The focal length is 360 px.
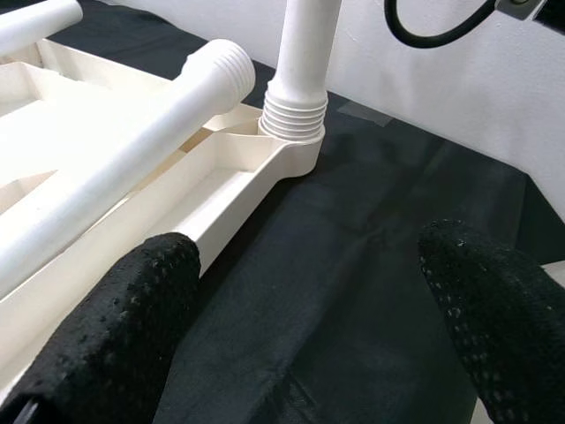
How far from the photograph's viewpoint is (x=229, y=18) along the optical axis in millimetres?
482

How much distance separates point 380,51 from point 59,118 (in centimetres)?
32.9

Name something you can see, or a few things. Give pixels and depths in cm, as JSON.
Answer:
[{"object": "corner socket", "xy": [297, 155], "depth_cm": 29.0}]

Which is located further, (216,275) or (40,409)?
(216,275)

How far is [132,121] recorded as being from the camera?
0.753 feet

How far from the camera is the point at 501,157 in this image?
0.376 metres

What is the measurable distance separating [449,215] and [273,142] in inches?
6.30

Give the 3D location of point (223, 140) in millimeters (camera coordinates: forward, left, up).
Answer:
(287, 49, 59)

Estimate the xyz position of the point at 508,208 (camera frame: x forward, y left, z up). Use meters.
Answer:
(0.331, -0.208, 0.005)

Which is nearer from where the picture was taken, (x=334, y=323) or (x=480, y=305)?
(x=480, y=305)

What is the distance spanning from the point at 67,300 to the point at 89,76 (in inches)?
9.97

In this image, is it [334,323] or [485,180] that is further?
[485,180]

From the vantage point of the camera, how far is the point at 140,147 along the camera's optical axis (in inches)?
8.74

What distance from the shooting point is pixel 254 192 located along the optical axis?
0.849 feet

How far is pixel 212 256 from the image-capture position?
0.228 metres

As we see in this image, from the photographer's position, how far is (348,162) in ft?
1.093

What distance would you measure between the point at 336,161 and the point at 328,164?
1.1cm

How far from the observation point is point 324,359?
0.195 metres
